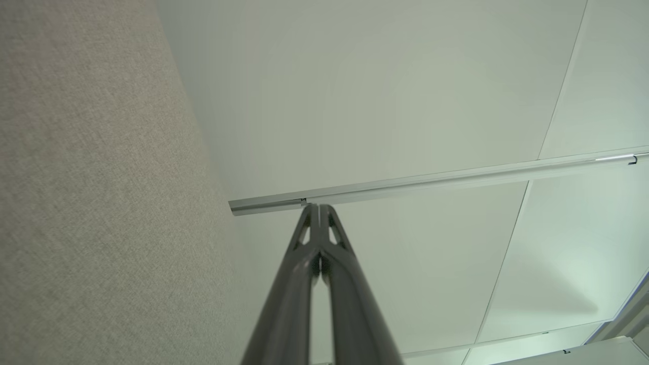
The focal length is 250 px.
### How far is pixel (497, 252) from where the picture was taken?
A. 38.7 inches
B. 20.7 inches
A.

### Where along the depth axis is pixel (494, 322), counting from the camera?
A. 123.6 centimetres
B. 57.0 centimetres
A.

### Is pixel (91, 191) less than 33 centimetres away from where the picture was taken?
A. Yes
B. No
A.

